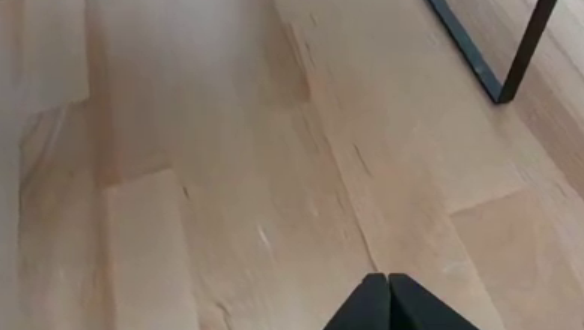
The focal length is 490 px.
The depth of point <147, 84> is 34.5 cm.
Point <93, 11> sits 40.2 cm from the camera.
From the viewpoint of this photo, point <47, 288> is 26.8 cm away.
